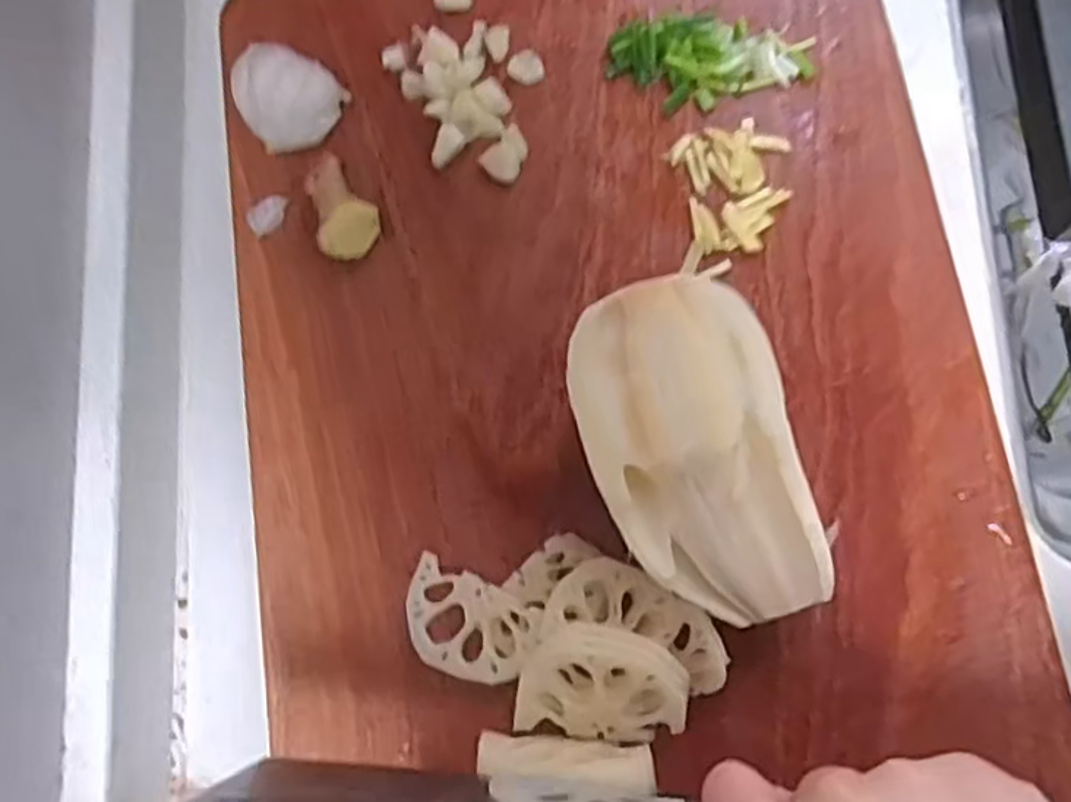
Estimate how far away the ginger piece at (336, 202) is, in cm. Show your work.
Endpoints: (330, 153), (354, 261)
True span ~ 4.7 cm
Span in the image = sqrt((354 - 330)**2 + (261 - 153)**2) = 111 px
Focal length ~ 880 px
Depth = focal length * true span / span in the image = 880 * 4.7 / 111 = 37.3 cm
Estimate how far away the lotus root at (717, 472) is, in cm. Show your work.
Endpoints: (645, 279), (745, 627)
True span ~ 13.2 cm
Span in the image = sqrt((745 - 645)**2 + (627 - 279)**2) = 362 px
Depth = focal length * true span / span in the image = 880 * 13.2 / 362 = 32.1 cm
